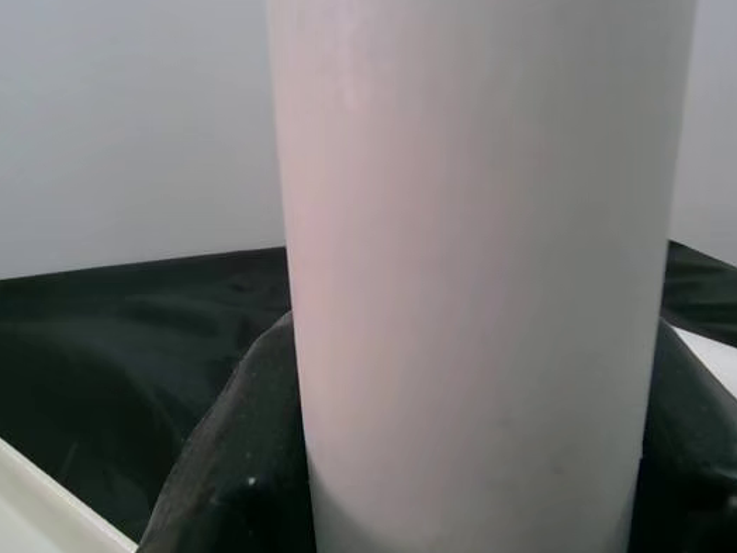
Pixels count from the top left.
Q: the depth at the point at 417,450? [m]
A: 0.054 m, roughly.
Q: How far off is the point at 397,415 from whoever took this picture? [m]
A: Estimated at 0.054 m.
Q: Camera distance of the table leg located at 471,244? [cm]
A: Maybe 5.1 cm.
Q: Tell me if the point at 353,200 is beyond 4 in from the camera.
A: no
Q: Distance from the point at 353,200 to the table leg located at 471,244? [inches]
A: Straight line: 0.5 in.
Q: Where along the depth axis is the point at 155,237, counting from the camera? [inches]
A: Estimated at 18.5 in.
